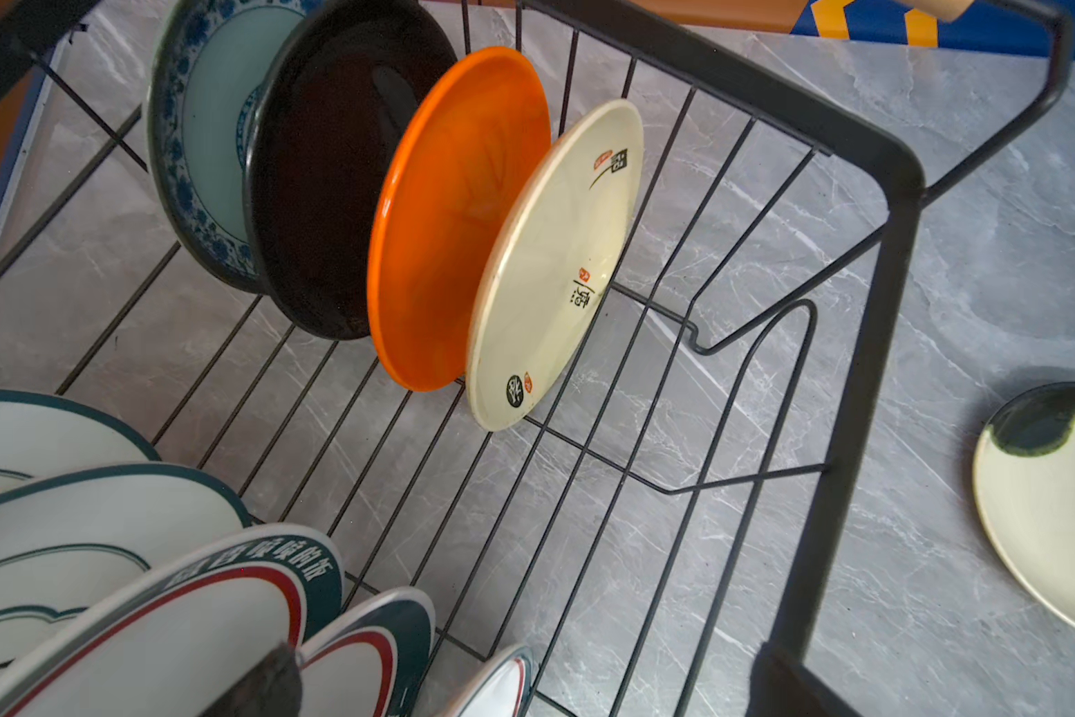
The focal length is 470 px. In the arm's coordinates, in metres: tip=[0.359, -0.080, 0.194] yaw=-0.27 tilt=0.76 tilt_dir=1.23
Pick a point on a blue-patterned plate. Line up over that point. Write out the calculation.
Blue-patterned plate: pixel (218, 41)
Spot straight below the gripper: (501, 600)
Gap right in the image ≈ -0.127 m
Gap up in the image ≈ 0.220 m
Image right, in the arm's axes = (cos(yaw), sin(yaw)) = (cos(-0.27), sin(-0.27)) = (0.964, -0.267)
Image up, in the arm's axes = (-sin(yaw), cos(yaw)) = (0.267, 0.964)
Move = gap right · image right + gap up · image up = -0.127 · (0.964, -0.267) + 0.220 · (0.267, 0.964) = (-0.064, 0.246) m
Target = tip + move = (0.359, -0.080) + (-0.064, 0.246) = (0.295, 0.166) m
Length of the move = √((-0.064)² + 0.246²) = 0.254 m
Lined up before the move (within 0.02 m)? 0.254 ≥ 0.02, so no
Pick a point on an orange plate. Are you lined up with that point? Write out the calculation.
Orange plate: pixel (472, 148)
Spot straight below the gripper: (501, 600)
Gap right in the image ≈ -0.019 m
Gap up in the image ≈ 0.184 m
Image right, in the arm's axes = (cos(yaw), sin(yaw)) = (cos(-0.27), sin(-0.27)) = (0.964, -0.267)
Image up, in the arm's axes = (-sin(yaw), cos(yaw)) = (0.267, 0.964)
Move = gap right · image right + gap up · image up = -0.019 · (0.964, -0.267) + 0.184 · (0.267, 0.964) = (0.031, 0.182) m
Target = tip + move = (0.359, -0.080) + (0.031, 0.182) = (0.390, 0.102) m
Length of the move = √(0.031² + 0.182²) = 0.185 m
Lined up (within 0.02 m)? 0.185 ≥ 0.02, so no
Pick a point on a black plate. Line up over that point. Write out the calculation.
Black plate: pixel (361, 61)
Spot straight below the gripper: (501, 600)
Gap right in the image ≈ -0.067 m
Gap up in the image ≈ 0.216 m
Image right, in the arm's axes = (cos(yaw), sin(yaw)) = (cos(-0.27), sin(-0.27)) = (0.964, -0.267)
Image up, in the arm's axes = (-sin(yaw), cos(yaw)) = (0.267, 0.964)
Move = gap right · image right + gap up · image up = -0.067 · (0.964, -0.267) + 0.216 · (0.267, 0.964) = (-0.007, 0.226) m
Target = tip + move = (0.359, -0.080) + (-0.007, 0.226) = (0.352, 0.146) m
Length of the move = √((-0.007)² + 0.226²) = 0.226 m
Lined up before the move (within 0.02 m)? 0.226 ≥ 0.02, so no
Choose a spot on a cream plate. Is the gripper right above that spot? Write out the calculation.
Cream plate: pixel (1071, 439)
Spot straight below the gripper: (501, 600)
Gap right in the image ≈ 0.380 m
Gap up in the image ≈ 0.092 m
Image right, in the arm's axes = (cos(yaw), sin(yaw)) = (cos(-0.27), sin(-0.27)) = (0.964, -0.267)
Image up, in the arm's axes = (-sin(yaw), cos(yaw)) = (0.267, 0.964)
Move = gap right · image right + gap up · image up = 0.380 · (0.964, -0.267) + 0.092 · (0.267, 0.964) = (0.391, -0.013) m
Target = tip + move = (0.359, -0.080) + (0.391, -0.013) = (0.750, -0.093) m
Length of the move = √(0.391² + (-0.013)²) = 0.391 m
Lined up (within 0.02 m)? 0.391 ≥ 0.02, so no
